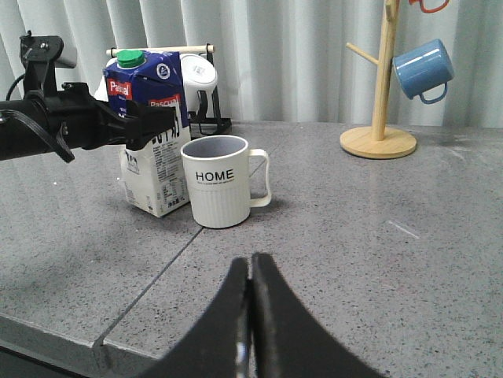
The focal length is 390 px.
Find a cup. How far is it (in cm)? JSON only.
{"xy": [224, 185], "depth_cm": 45.4}
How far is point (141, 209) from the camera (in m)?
0.543
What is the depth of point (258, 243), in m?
0.446
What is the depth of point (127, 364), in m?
0.330
